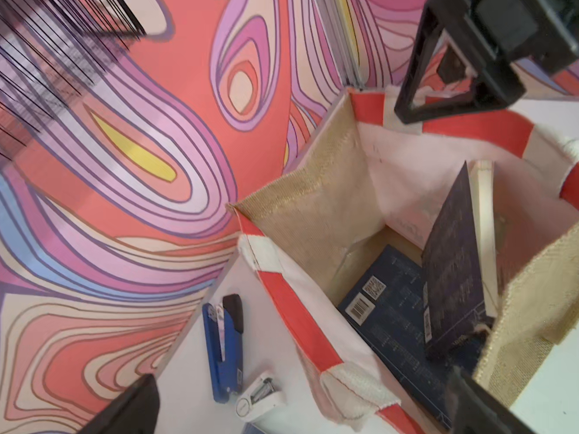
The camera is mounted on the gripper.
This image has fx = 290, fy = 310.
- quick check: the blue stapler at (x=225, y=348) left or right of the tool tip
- To reach the blue stapler at (x=225, y=348), the hand has to go left.
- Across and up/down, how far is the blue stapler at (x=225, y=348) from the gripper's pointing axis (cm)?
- In gripper coordinates, pointing the fingers straight at the blue stapler at (x=225, y=348) calls for a shift of 11.7 cm to the left and 28.0 cm down.
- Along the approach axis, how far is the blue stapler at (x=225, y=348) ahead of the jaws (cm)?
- The axial distance from the jaws to the blue stapler at (x=225, y=348) is 26.6 cm.
